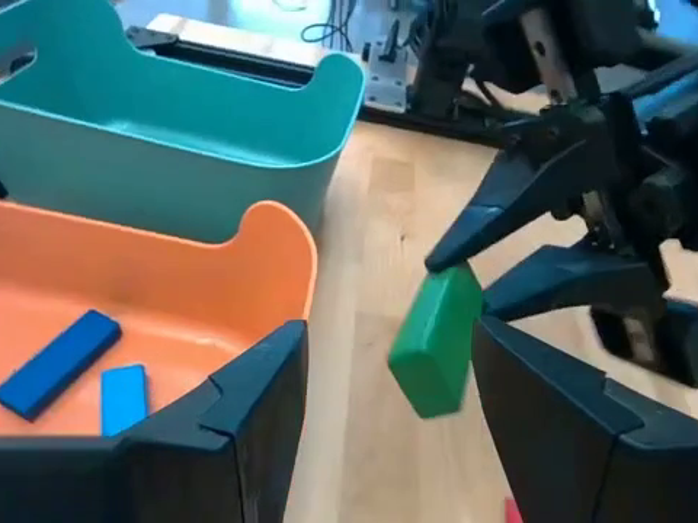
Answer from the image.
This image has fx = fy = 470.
[request] If the blue bar block @ 32,387 were knocked straight sideways toward the farther of the photo's left and right edges, which edge would it head for, right or left? Return JSON.
[reply] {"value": "right"}
[request] If the camera fired its flash, would the blue bar block @ 32,387 catch less of that light than the green bar? Return JSON.
[reply] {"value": "yes"}
[request] Suppose the camera were aimed squarely at the blue bar block @ 32,387. Which way, right or left, should it pan to center the green bar? Return JSON.
[reply] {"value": "right"}
[request] Is the claim 'the blue bar block @ 32,387 is nearer the camera than the green bar' false? Return JSON.
[reply] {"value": "yes"}
